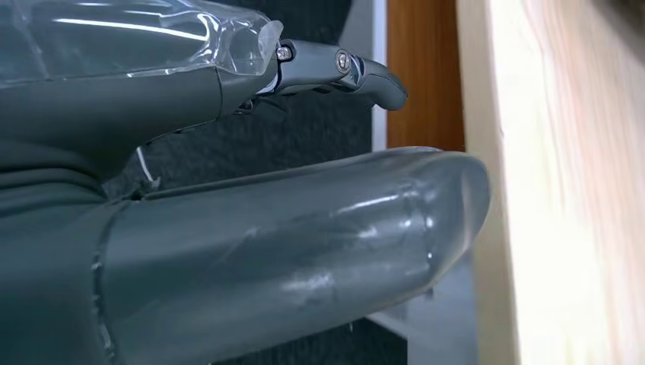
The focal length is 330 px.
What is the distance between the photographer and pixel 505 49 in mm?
142

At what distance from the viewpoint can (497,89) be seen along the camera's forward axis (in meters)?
0.133

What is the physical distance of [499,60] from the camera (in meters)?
0.138

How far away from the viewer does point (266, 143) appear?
928mm

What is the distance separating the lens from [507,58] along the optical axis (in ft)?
0.465

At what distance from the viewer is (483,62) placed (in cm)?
13.8
